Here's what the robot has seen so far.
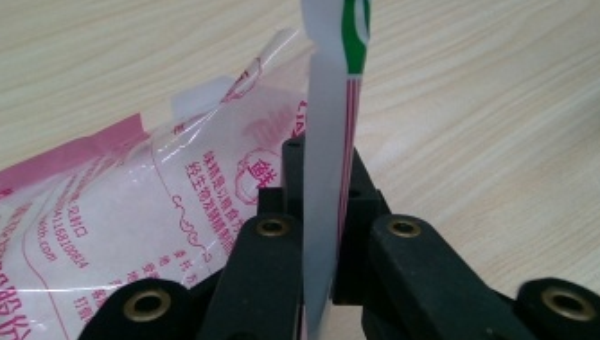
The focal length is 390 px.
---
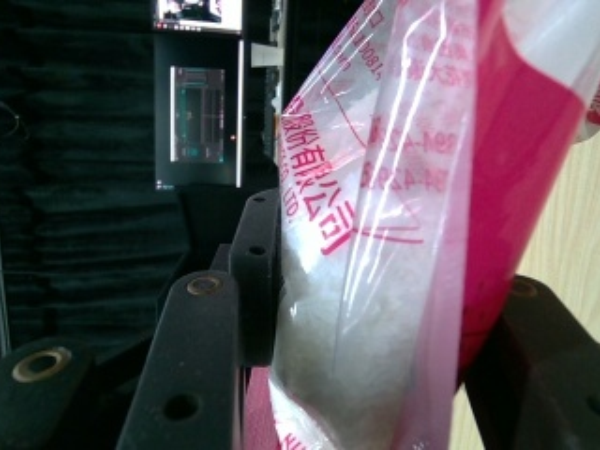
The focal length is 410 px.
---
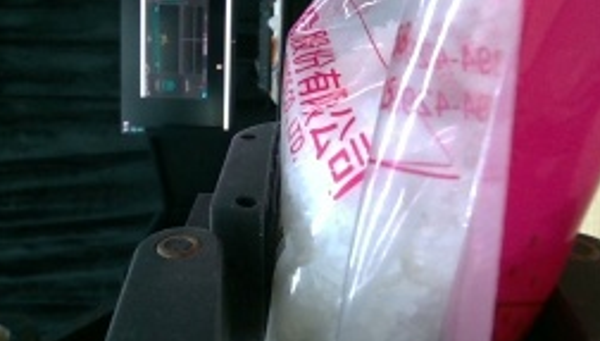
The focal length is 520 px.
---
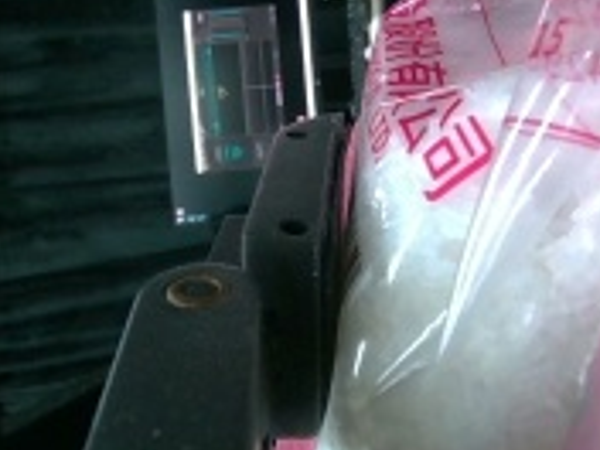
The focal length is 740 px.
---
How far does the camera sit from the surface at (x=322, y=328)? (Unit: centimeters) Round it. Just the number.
8
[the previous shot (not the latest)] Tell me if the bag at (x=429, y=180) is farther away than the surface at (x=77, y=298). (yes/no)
No
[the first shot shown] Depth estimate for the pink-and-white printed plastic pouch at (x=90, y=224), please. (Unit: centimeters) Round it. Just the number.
16
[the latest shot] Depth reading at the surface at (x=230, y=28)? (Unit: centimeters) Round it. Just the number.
170
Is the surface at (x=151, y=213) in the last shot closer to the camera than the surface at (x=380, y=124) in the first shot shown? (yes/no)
No
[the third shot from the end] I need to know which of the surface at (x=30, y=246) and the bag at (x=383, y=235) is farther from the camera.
surface at (x=30, y=246)
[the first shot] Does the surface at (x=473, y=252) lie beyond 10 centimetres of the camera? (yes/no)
Yes
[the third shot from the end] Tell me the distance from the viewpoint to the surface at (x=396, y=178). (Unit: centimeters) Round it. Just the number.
6
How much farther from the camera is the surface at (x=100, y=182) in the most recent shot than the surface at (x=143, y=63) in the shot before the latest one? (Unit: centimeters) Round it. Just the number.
38
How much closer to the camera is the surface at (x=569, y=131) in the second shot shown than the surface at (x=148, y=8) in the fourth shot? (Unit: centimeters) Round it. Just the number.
188
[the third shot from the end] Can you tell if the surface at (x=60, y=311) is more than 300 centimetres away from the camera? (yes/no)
No
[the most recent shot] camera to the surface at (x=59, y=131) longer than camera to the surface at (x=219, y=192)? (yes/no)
Yes
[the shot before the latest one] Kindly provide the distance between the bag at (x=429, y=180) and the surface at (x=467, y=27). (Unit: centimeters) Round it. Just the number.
2
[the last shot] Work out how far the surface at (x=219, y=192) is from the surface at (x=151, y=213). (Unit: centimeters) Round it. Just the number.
36
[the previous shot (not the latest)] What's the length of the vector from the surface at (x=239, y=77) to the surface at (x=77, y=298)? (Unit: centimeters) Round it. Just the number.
113
